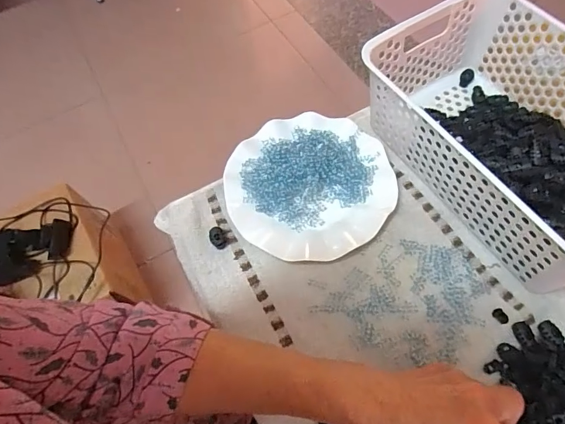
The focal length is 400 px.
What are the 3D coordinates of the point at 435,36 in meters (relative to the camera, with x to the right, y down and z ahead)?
(0.181, -0.208, 0.452)

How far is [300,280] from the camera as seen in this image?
41.8 cm

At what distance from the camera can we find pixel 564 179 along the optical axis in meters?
0.375

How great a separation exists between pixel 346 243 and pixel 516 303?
0.174 meters

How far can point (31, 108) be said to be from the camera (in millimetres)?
1742

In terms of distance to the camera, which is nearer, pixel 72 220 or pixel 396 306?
pixel 396 306

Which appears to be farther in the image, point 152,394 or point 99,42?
point 99,42

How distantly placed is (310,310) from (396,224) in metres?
0.131

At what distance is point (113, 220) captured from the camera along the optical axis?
1.057 meters

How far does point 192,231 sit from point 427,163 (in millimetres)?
266

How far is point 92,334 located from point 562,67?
52.6 cm

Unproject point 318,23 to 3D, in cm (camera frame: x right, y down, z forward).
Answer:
(12.6, -64.2, 131.9)

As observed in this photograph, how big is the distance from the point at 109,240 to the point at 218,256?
54.2 centimetres

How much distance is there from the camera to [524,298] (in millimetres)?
386

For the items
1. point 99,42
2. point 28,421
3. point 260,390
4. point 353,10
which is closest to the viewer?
point 28,421

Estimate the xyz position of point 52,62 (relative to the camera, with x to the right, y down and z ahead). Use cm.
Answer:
(-96.3, -63.6, 173.5)

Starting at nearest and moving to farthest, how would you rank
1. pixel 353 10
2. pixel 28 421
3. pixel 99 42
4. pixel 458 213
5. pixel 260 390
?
pixel 28 421 → pixel 260 390 → pixel 458 213 → pixel 353 10 → pixel 99 42

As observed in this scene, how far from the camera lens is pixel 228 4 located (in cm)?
140.8

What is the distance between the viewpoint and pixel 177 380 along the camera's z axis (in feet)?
1.075

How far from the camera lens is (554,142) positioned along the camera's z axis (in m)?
0.420

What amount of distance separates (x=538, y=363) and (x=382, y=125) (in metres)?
0.284

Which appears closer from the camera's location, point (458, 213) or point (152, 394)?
point (152, 394)

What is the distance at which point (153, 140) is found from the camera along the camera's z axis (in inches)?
71.27
